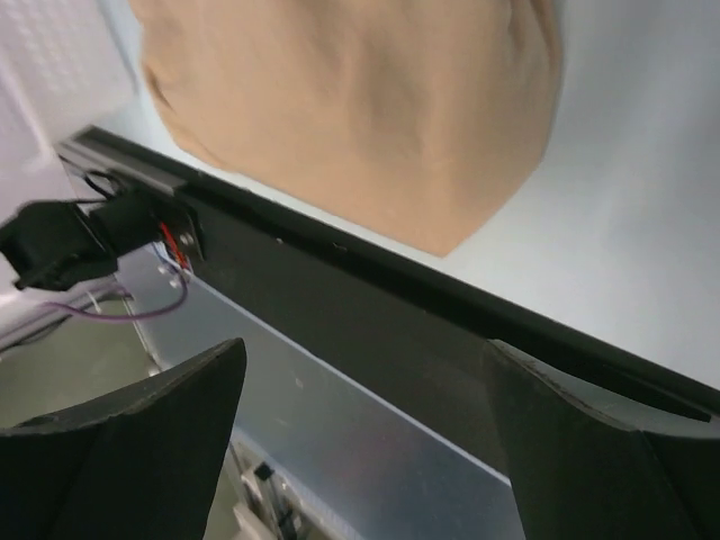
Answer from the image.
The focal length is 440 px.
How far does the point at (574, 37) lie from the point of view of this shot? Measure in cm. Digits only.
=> 17.4
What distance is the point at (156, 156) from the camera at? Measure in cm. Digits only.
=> 49.1
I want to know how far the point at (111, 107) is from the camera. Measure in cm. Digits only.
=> 41.1
